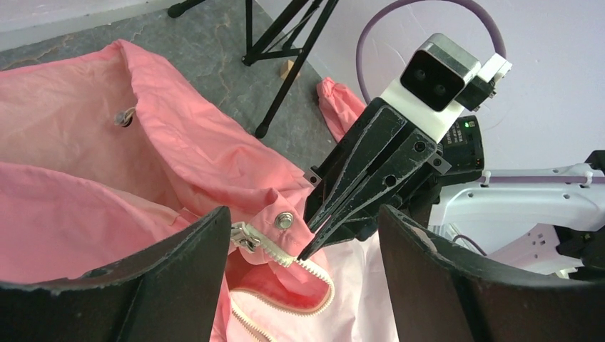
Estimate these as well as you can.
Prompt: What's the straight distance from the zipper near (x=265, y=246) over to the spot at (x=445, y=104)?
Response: ~16.1 cm

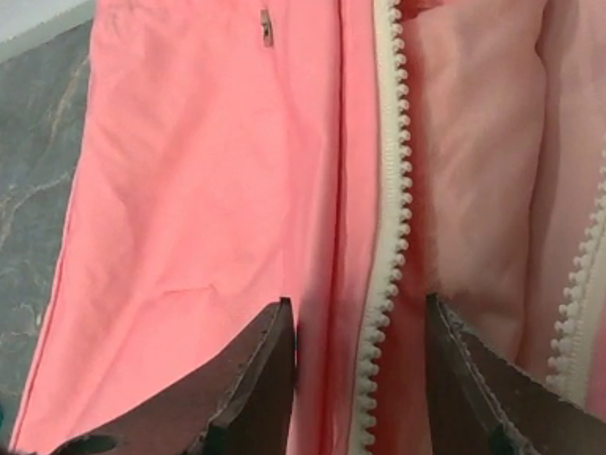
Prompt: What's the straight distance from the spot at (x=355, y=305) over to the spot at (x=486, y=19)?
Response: ~6.9 cm

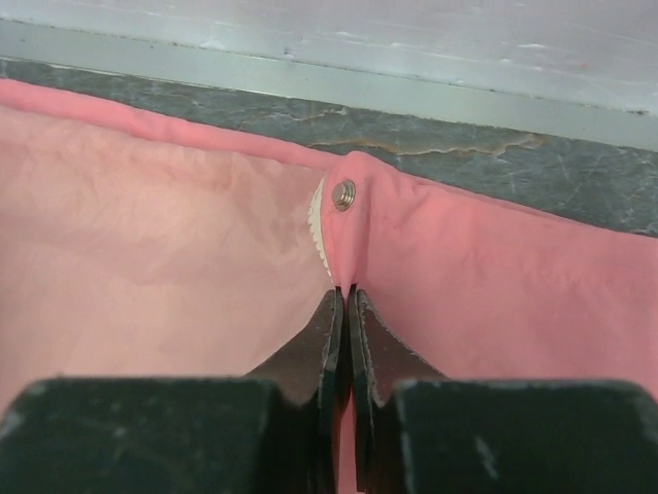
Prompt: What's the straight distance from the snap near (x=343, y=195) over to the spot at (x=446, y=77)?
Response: ~8.9 cm

